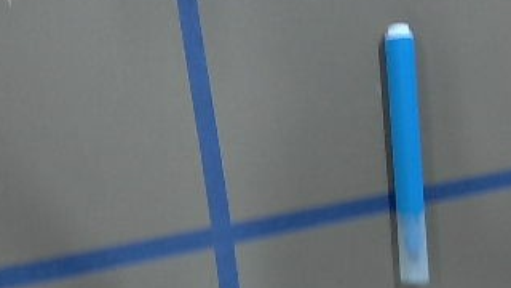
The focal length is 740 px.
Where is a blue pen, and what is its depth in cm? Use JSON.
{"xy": [400, 44], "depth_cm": 39.7}
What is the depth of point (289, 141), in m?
0.384
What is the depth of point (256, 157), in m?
0.377
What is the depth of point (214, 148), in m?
0.370
